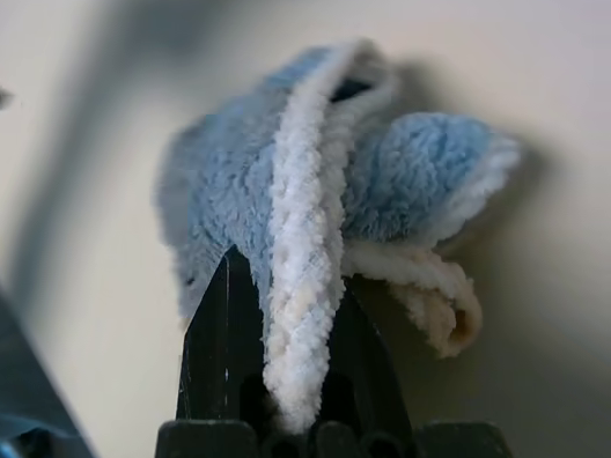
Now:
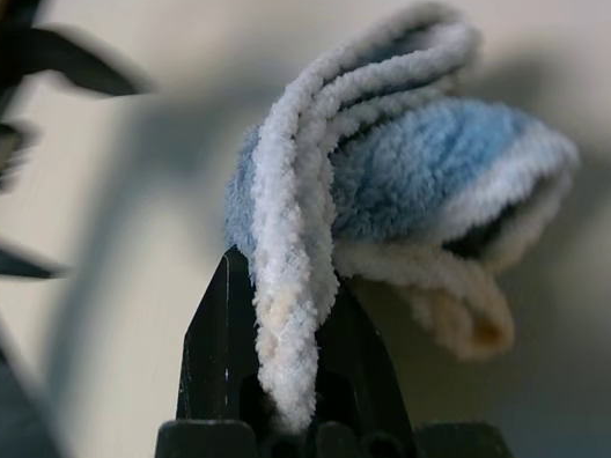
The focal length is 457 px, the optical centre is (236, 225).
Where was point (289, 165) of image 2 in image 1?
moved
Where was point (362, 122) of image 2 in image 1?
moved
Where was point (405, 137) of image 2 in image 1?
moved
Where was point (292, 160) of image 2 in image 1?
moved
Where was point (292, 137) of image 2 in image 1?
moved
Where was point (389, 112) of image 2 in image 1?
moved
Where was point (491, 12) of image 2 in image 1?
out of view
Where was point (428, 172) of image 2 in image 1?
moved
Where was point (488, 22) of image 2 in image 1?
out of view
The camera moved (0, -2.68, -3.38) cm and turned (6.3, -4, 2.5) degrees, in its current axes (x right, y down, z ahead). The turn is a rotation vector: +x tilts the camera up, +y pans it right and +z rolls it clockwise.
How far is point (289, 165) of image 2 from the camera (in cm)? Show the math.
Same point in image 1: it moved, so can't triangulate
Depth by eye ≈ 9.8 cm
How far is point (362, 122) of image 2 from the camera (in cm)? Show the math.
Same point in image 1: it moved, so can't triangulate
Depth by eye ≈ 11.5 cm
